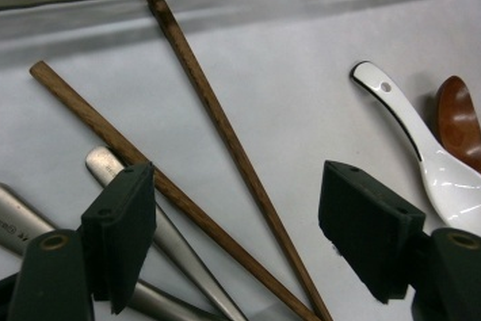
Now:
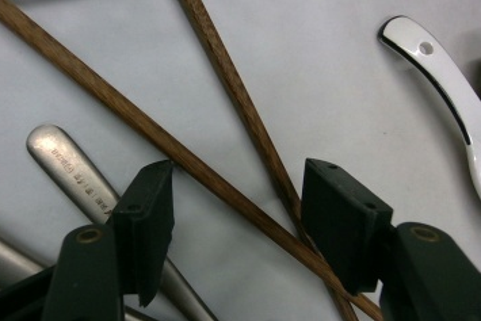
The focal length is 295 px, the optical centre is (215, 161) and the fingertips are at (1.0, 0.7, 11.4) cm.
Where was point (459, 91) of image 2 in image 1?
[411, 119]
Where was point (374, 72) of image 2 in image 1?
[348, 104]
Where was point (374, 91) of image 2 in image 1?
[348, 119]
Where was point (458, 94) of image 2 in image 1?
[411, 121]
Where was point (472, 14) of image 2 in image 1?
[419, 60]
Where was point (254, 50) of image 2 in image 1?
[256, 88]
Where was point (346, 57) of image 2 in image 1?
[326, 93]
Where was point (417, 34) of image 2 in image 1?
[379, 76]
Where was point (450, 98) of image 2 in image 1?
[405, 124]
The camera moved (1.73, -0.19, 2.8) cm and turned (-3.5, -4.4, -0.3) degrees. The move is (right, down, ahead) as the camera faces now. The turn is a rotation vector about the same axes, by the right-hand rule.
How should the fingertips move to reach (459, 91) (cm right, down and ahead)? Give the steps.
Same point in image 1: (411, 119)
Lens distortion: small, but there's too little parallax to triangulate reliably
Depth by eye ≈ 13.2 cm
Right of the camera ≈ 11.1 cm
Down from the camera ≈ -3.2 cm
From the fingertips = (right, down, depth) − fingertips = (11.1, -3.2, 13.2) − (1.0, 0.7, 11.4) = (10.1, -3.9, 1.8) cm
If I closed now, would that point be between the fingertips? no
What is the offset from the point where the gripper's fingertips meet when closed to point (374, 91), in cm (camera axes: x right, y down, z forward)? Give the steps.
Same point in image 1: (348, 119)
Lens distortion: small
With the camera's turn undone = (348, 119) rotated by (3.5, 4.4, 0.3) degrees = (378, 99)
Shift in y = 99 − 91 = 8 px, too small to triangulate
Depth by eye ≈ 13.6 cm
Right of the camera = (x − centre x) × depth ÷ focal length = (374 − 215) × 13.6 ÷ 295 = 7.3 cm
Down from the camera = (y − centre y) × depth ÷ focal length = (91 − 161) × 13.6 ÷ 295 = -3.2 cm
From the fingertips = (right, down, depth) − fingertips = (7.3, -3.2, 13.6) − (1.0, 0.7, 11.4) = (6.3, -3.9, 2.2) cm
If I closed now, would that point be between the fingertips? no
